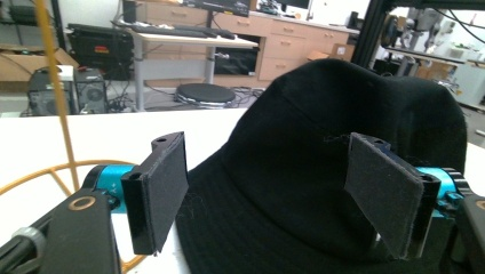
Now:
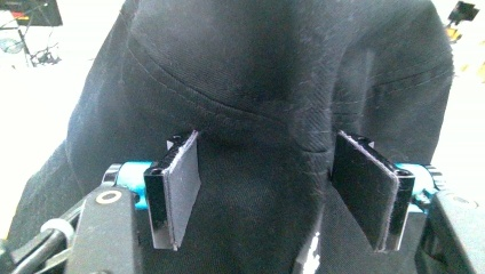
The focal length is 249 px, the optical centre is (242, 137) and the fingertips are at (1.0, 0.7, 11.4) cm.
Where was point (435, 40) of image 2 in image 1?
[450, 108]
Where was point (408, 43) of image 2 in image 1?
[434, 109]
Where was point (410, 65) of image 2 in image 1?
[436, 121]
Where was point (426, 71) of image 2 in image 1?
[447, 125]
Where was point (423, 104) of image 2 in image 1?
[448, 145]
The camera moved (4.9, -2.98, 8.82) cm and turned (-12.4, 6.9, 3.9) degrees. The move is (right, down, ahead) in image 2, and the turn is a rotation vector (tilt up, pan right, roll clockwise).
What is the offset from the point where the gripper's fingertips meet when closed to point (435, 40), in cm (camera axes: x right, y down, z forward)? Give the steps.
In image 1: (450, 108)
Lens distortion: small, but there's too little parallax to triangulate reliably
Depth ~ 10.7 cm
Right of the camera = (x - centre x) * depth / focal length = (435 - 242) * 10.7 / 249 = 8.3 cm
Down from the camera = (y - centre y) * depth / focal length = (40 - 137) * 10.7 / 249 = -4.2 cm
Offset = (right, down, depth) - fingertips = (8.3, -4.2, 10.7) - (1.0, 0.7, 11.4) = (7.3, -4.9, -0.7) cm
Between the fingers? no
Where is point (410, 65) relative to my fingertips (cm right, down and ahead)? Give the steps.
In image 1: (436, 121)
Lens distortion: small, but there's too little parallax to triangulate reliably
Depth ~ 11.0 cm
Right of the camera = (x - centre x) * depth / focal length = (410 - 242) * 11.0 / 249 = 7.4 cm
Down from the camera = (y - centre y) * depth / focal length = (65 - 137) * 11.0 / 249 = -3.2 cm
Offset = (right, down, depth) - fingertips = (7.4, -3.2, 11.0) - (1.0, 0.7, 11.4) = (6.4, -3.9, -0.4) cm
Between the fingers? no
